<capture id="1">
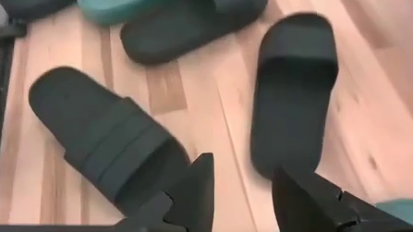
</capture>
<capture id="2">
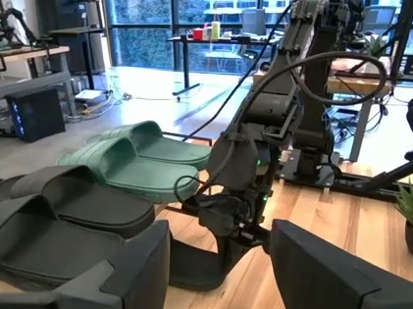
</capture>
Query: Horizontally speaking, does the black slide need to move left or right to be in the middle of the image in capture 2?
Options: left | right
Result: right
